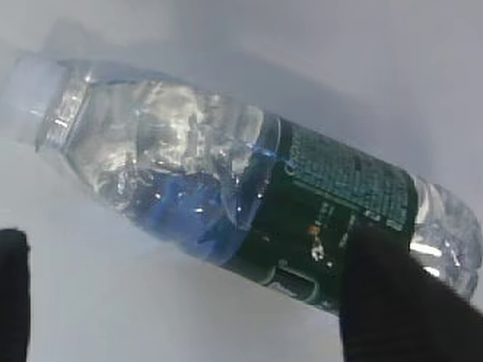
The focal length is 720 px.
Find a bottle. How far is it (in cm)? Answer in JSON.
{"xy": [256, 194], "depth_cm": 24.3}
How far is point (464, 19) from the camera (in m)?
0.318
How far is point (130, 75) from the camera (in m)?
0.297
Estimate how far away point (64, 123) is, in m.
0.252
